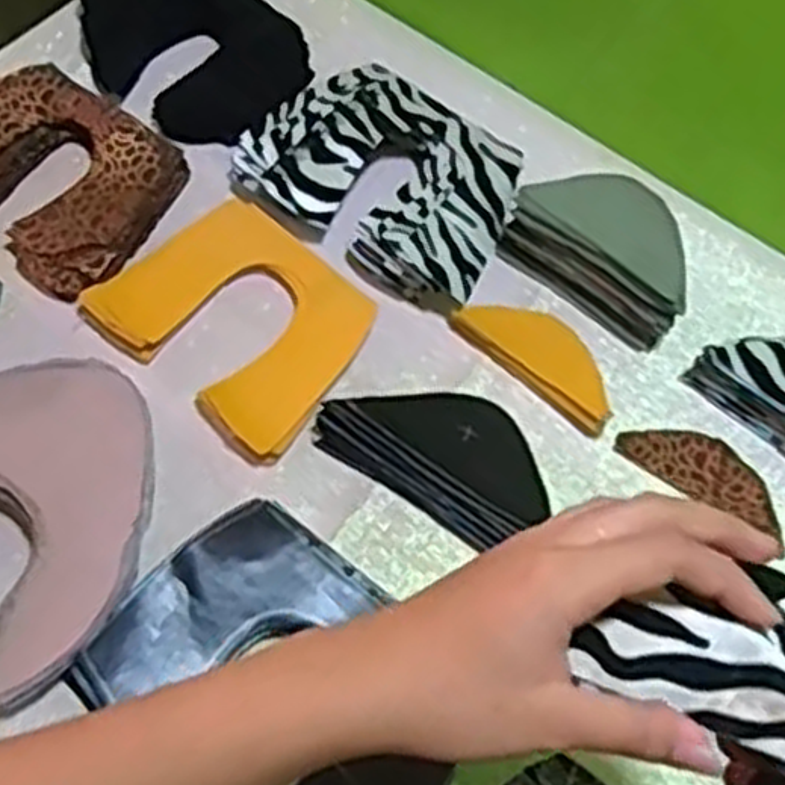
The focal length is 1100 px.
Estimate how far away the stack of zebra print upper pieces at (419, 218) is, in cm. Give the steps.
Edge pixels: (267, 114), (493, 257)
Real span ~ 17.9 cm
Span in pixels = sqrt((493 - 267)**2 + (257 - 114)**2) = 267 px
Depth = focal length * real span / span in pixels = 1100 * 17.9 / 267 = 73.7 cm
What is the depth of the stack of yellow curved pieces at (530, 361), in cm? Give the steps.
Edge pixels: (455, 311), (603, 429)
Real span ~ 11.8 cm
Span in pixels = sqrt((603 - 455)**2 + (429 - 311)**2) = 189 px
Depth = focal length * real span / span in pixels = 1100 * 11.8 / 189 = 68.7 cm
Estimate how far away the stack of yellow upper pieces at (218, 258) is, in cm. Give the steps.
Edge pixels: (88, 288), (283, 453)
Real span ~ 15.9 cm
Span in pixels = sqrt((283 - 88)**2 + (453 - 288)**2) = 255 px
Depth = focal length * real span / span in pixels = 1100 * 15.9 / 255 = 68.6 cm
